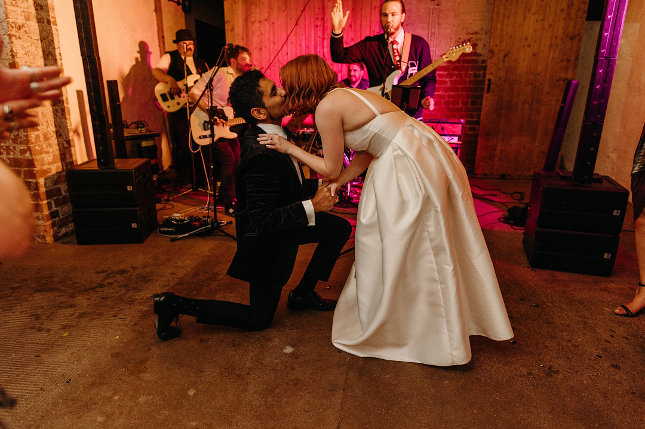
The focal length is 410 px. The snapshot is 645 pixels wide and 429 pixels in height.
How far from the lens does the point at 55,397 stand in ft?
5.60

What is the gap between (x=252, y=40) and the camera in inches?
250

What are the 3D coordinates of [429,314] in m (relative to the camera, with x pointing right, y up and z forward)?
(0.48, -0.45, 1.83)

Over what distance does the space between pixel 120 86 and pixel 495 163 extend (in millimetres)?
5281

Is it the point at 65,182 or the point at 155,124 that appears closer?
the point at 65,182

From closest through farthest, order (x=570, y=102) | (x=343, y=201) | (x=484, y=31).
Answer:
1. (x=570, y=102)
2. (x=343, y=201)
3. (x=484, y=31)

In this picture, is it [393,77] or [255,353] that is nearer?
[255,353]

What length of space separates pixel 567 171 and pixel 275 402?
275cm

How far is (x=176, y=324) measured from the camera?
2.13m

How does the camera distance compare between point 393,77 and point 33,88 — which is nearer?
point 33,88

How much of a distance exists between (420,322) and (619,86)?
4.78 metres

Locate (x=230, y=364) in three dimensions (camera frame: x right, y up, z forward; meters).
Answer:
(-0.43, -0.71, 1.92)

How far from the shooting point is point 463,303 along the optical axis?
1.95 meters

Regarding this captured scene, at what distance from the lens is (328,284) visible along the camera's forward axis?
278 centimetres

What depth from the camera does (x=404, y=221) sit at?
5.75 ft

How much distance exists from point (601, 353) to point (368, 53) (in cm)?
443

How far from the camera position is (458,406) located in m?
1.66

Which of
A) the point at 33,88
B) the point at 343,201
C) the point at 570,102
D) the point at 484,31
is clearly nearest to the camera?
the point at 33,88

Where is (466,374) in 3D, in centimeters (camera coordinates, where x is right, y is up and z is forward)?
(66, -73, 185)

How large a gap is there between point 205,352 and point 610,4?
319 centimetres

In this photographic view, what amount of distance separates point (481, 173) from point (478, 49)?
1.77 meters

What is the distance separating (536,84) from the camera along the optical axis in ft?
18.8

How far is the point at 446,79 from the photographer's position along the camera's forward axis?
601 cm
